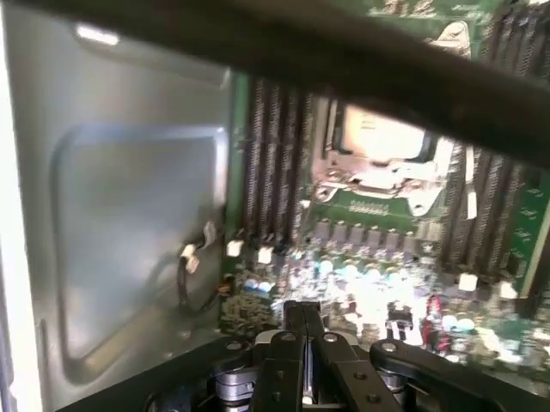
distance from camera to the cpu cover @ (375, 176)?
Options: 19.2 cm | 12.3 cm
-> 19.2 cm
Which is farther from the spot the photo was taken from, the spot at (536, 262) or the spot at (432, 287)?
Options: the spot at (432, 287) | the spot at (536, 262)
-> the spot at (432, 287)
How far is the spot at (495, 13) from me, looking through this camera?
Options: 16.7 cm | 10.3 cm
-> 16.7 cm
